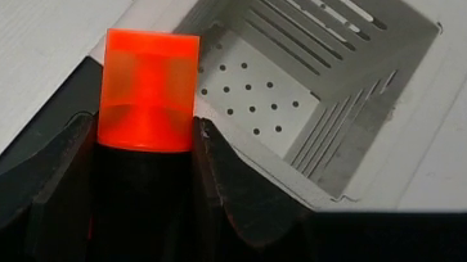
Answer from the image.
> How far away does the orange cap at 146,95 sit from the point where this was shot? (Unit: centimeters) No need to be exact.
The depth is 13 cm.
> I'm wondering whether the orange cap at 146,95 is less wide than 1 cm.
nope
